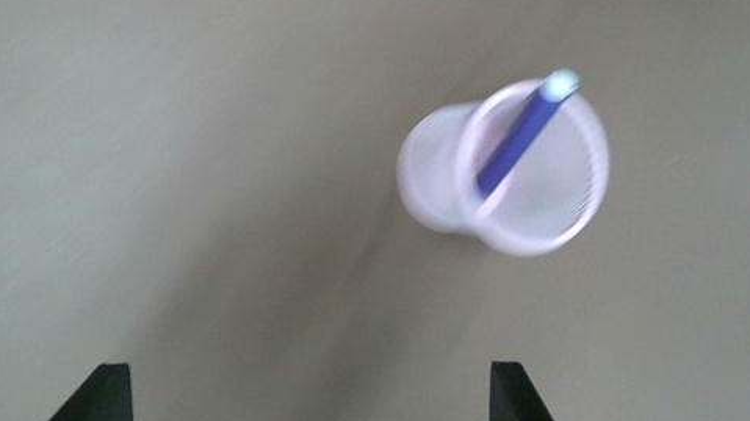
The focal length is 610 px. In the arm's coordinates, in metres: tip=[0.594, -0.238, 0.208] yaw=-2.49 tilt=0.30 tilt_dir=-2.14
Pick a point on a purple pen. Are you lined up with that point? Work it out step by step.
Purple pen: at (519, 144)
Where the gripper would land: (237, 253)
Gap right in the picture ≈ 0.148 m
Gap up in the picture ≈ 0.063 m
Picture right, in the arm's axes = (cos(yaw), sin(yaw)) = (cos(-2.49), sin(-2.49)) = (-0.795, -0.606)
Picture up, in the arm's axes = (-sin(yaw), cos(yaw)) = (0.606, -0.795)
Move = gap right × picture right + gap up × picture up = 0.148 × (-0.795, -0.606) + 0.063 × (0.606, -0.795) = (-0.079, -0.140) m
New position = tip + move = (0.594, -0.238) + (-0.079, -0.140) = (0.515, -0.378) m
Distance to move = √((-0.079)² + (-0.140)²) = 0.161 m
Lined up (within 0.02 m)? 0.161 ≥ 0.02, so no
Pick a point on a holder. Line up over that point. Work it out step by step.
Holder: at (504, 172)
Where the gripper would land: (237, 253)
Gap right in the picture ≈ 0.148 m
Gap up in the picture ≈ 0.048 m
Picture right, in the arm's axes = (cos(yaw), sin(yaw)) = (cos(-2.49), sin(-2.49)) = (-0.795, -0.606)
Picture up, in the arm's axes = (-sin(yaw), cos(yaw)) = (0.606, -0.795)
Move = gap right × picture right + gap up × picture up = 0.148 × (-0.795, -0.606) + 0.048 × (0.606, -0.795) = (-0.089, -0.128) m
New position = tip + move = (0.594, -0.238) + (-0.089, -0.128) = (0.505, -0.366) m
Distance to move = √((-0.089)² + (-0.128)²) = 0.156 m
Already lined up (within 0.02 m)? 0.156 ≥ 0.02, so no
